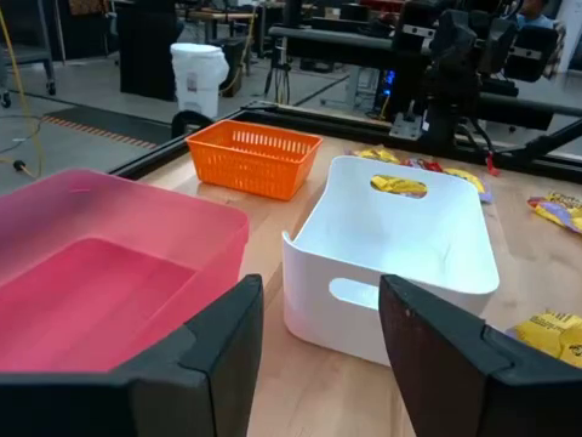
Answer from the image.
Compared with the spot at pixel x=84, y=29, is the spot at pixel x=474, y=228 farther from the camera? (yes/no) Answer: no
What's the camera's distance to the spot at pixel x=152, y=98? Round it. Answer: Close to 410 centimeters.
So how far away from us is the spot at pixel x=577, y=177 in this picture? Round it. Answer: I'd say 64 centimeters.
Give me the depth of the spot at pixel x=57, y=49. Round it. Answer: I'd estimate 476 centimeters.
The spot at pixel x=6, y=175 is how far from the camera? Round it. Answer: The depth is 238 centimeters.
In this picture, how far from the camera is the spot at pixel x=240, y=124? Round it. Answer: I'd estimate 57 centimeters.
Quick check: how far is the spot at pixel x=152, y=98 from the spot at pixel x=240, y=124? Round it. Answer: The distance is about 396 centimeters.
